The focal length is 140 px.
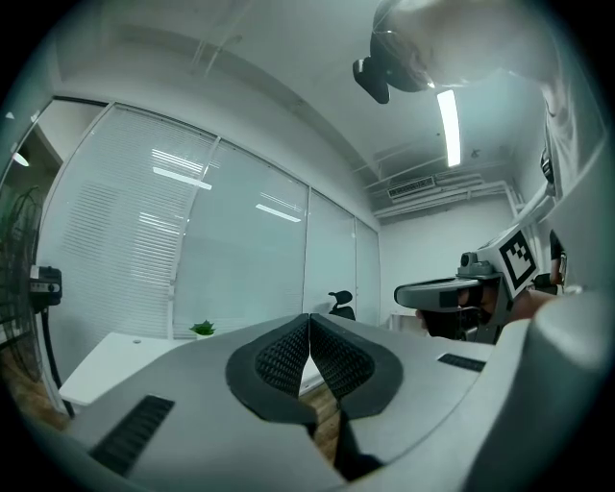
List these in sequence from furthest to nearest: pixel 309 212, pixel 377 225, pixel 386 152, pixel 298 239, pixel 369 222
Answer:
pixel 377 225, pixel 369 222, pixel 386 152, pixel 309 212, pixel 298 239

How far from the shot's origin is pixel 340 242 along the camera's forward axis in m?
2.06

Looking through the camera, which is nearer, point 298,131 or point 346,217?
point 298,131

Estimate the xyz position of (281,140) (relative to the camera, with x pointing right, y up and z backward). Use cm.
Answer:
(-32.4, 124.9, -149.1)

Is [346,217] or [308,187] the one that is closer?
[308,187]

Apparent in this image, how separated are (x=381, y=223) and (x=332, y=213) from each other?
2.00 m

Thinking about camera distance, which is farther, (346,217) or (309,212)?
(346,217)

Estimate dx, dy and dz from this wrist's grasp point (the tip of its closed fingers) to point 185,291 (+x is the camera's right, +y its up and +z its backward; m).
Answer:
(-0.819, -0.252, -0.661)

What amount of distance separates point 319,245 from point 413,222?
8.485ft

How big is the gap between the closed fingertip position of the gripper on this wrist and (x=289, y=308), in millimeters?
1345

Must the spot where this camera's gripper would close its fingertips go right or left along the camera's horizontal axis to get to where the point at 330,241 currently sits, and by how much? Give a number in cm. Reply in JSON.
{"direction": "right", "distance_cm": 27.6}

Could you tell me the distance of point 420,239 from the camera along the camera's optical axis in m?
2.69

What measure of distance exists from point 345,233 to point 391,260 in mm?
1610

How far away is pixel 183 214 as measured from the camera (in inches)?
31.93

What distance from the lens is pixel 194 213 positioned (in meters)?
0.87

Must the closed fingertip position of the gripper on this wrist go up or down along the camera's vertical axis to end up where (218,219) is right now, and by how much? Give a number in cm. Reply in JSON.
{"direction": "up", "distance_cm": 25.3}

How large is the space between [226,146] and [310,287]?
1637mm

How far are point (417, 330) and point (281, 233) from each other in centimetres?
313.1

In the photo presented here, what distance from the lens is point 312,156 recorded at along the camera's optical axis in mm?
1864

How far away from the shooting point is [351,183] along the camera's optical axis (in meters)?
2.56

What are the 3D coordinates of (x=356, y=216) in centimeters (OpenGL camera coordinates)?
(87.1, 52.1, -250.2)

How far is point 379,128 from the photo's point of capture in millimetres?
1753

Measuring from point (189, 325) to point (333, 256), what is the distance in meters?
1.67

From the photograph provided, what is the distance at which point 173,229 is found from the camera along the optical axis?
0.76m

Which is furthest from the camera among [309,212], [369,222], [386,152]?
[369,222]

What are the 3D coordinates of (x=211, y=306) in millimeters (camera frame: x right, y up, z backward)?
(-682, -428, -873)

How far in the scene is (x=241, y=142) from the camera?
3.761 feet
